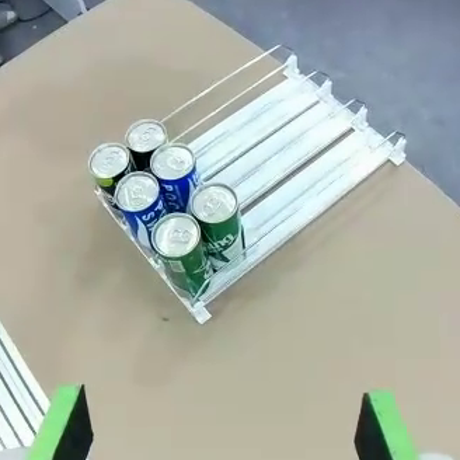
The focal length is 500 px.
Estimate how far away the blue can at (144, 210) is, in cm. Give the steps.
Physical size: about 4.6 cm
Endpoints: (125, 217), (163, 205)
Size in pixels = sqrt((163 - 125)^2 + (217 - 205)^2) = 40 px
Depth = focal length * physical size / size in pixels = 500 * 4.6 / 40 = 57.5 cm
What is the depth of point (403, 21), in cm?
200.3
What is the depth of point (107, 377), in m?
0.618
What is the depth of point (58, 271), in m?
0.687
